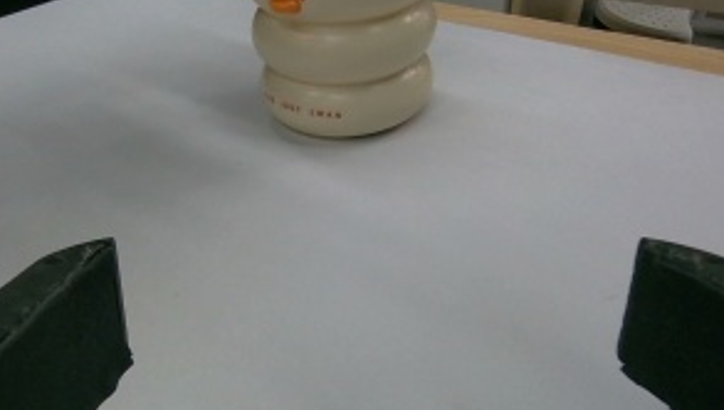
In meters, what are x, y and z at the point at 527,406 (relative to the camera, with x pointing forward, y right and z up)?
(0.174, 0.053, -0.065)

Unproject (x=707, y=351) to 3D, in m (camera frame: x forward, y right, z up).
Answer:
(0.078, 0.048, -0.021)

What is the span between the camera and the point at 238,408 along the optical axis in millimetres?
175

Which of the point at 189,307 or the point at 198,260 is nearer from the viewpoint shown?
the point at 189,307

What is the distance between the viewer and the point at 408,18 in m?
0.276

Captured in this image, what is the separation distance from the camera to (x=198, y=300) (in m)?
0.214

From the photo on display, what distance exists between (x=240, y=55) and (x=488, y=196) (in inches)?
9.49

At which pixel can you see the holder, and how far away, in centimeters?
(344, 30), 26.6 centimeters

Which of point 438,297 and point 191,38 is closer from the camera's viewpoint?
point 438,297

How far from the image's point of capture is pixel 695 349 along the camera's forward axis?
3.14 inches

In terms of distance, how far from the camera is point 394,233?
0.244 m

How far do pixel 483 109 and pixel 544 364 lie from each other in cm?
18.0

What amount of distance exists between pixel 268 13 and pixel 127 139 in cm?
11.8

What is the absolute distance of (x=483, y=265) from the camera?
0.226m

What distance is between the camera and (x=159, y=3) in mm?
525

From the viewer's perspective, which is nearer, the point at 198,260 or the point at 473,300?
the point at 473,300

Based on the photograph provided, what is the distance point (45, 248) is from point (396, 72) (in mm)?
197

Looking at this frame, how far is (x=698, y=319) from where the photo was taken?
3.10 inches
